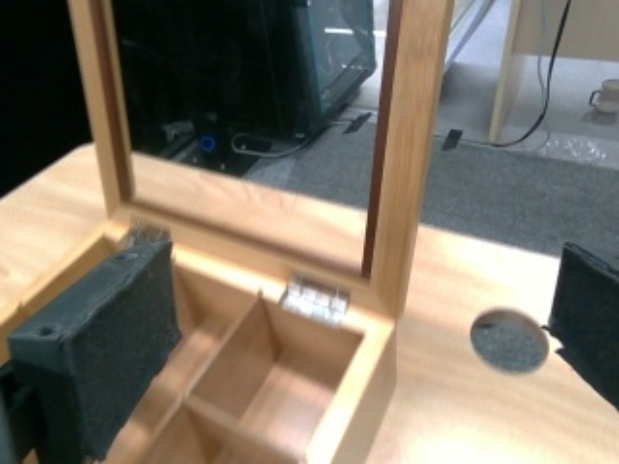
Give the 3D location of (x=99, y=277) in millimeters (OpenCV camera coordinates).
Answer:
(-36, 8, 73)

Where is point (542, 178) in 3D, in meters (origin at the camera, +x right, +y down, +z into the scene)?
(0.767, -0.175, 1.342)

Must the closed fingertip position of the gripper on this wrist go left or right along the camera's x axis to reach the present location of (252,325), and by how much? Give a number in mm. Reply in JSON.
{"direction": "left", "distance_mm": 48}

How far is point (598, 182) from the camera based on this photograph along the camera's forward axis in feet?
4.235

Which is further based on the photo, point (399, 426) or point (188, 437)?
point (399, 426)

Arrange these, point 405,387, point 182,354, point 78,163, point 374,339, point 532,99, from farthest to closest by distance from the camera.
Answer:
point 532,99, point 78,163, point 182,354, point 405,387, point 374,339

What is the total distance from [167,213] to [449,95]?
1.753m

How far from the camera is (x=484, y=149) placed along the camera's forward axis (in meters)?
1.499

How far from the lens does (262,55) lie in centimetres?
136.8

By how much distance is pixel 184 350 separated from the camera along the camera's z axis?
31.1cm

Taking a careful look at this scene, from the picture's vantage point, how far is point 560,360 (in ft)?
0.860

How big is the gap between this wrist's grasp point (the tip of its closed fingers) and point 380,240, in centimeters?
10.9

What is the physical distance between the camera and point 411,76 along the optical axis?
0.183 meters

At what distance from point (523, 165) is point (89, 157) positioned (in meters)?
1.339

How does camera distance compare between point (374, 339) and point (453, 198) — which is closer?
point (374, 339)

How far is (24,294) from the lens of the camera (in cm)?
27.7

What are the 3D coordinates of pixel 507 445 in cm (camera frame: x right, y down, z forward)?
(11.3, 12.2, 23.3)

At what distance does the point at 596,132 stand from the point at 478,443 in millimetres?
1624

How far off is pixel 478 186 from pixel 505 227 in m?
0.202

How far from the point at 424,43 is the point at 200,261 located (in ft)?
0.632

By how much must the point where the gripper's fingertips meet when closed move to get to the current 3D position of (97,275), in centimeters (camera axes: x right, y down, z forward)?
(-5.0, 0.1, -3.8)

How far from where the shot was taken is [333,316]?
0.771 feet

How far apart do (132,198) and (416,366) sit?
0.769 feet

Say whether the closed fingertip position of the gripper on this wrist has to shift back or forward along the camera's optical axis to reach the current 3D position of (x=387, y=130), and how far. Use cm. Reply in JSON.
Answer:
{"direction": "forward", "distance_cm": 8.5}

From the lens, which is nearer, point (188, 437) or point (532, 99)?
point (188, 437)

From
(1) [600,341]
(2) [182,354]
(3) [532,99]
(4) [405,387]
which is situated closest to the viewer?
(1) [600,341]

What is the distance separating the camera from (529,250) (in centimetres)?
114.8
